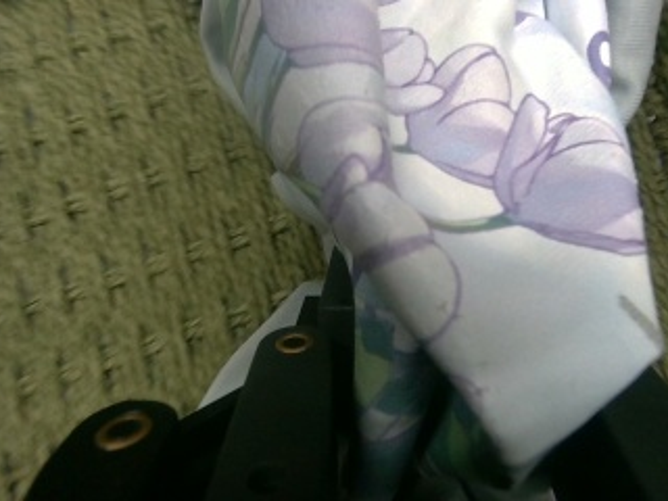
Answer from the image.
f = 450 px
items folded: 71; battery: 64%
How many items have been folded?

71 items

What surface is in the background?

It is a green, textured surface that looks like carpet or woven upholstery.

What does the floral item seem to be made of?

Fabric

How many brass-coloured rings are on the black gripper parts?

Two

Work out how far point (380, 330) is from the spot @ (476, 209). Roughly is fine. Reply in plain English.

The actual distance between point (380, 330) and the spot @ (476, 209) is close to 1 inch.

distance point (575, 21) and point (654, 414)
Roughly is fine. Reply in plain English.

A string stretched from point (575, 21) to point (654, 414) would measure 2 inches.

